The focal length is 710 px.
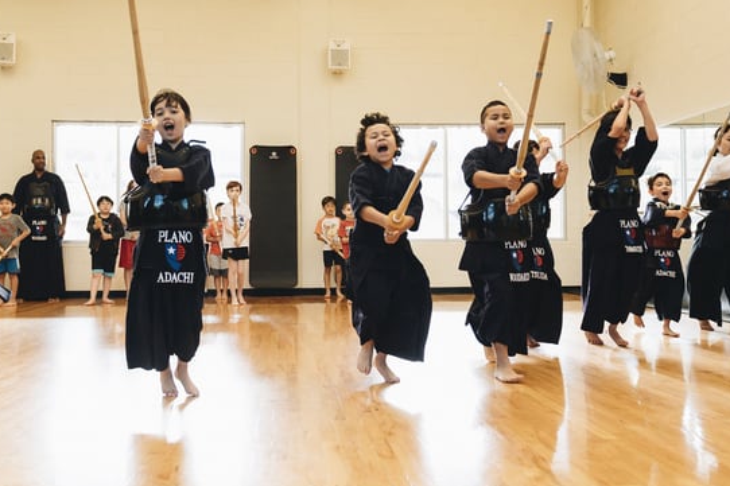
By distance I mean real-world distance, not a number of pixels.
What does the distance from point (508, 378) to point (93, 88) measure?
25.7 feet

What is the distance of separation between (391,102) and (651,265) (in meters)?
5.21

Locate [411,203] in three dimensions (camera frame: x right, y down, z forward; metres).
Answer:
(0.25, -0.22, 3.91)

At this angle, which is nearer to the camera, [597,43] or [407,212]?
[407,212]

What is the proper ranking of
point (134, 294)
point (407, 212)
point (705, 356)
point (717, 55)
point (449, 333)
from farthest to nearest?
point (717, 55) > point (449, 333) > point (705, 356) > point (407, 212) > point (134, 294)

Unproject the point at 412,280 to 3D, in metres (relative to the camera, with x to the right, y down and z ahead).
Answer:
(0.24, 0.19, 3.68)

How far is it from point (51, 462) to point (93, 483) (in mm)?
307

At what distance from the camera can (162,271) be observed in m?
3.21

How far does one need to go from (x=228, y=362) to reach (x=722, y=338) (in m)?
3.68

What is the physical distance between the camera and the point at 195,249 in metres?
3.27

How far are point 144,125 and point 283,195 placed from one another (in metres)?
6.98

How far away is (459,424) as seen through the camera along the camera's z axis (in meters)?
2.89

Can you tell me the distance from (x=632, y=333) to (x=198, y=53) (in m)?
6.81

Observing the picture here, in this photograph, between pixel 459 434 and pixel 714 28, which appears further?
pixel 714 28

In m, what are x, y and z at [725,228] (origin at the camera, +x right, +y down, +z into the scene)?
(2.68, -0.12, 5.48)

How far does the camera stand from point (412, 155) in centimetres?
1023

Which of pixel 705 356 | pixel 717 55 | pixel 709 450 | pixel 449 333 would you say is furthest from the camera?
pixel 717 55

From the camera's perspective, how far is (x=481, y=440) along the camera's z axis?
265 centimetres

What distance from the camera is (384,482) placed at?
2185 millimetres

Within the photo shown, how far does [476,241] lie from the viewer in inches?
153

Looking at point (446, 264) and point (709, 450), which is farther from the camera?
point (446, 264)

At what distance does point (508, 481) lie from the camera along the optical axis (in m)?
2.20

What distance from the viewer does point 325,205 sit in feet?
31.1
